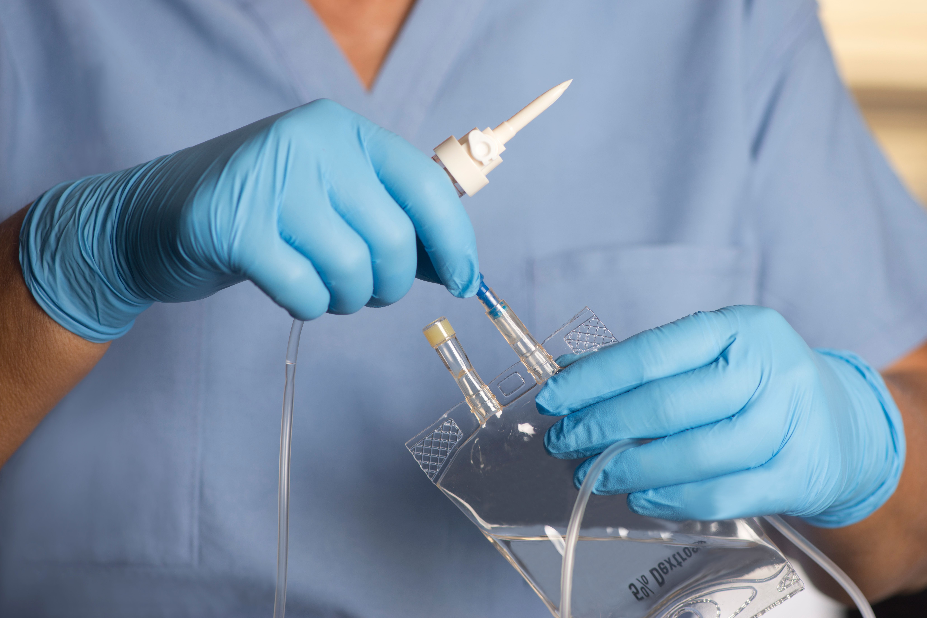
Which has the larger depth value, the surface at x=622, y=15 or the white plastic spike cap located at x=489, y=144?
the surface at x=622, y=15
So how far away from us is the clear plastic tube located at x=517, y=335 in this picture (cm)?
32.8 cm
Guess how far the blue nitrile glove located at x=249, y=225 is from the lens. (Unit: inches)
11.7 in
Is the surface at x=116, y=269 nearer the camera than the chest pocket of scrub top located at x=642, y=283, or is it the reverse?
the surface at x=116, y=269
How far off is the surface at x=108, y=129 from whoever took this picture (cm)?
40.8 cm
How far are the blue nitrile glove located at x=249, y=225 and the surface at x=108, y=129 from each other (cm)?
16.3 cm
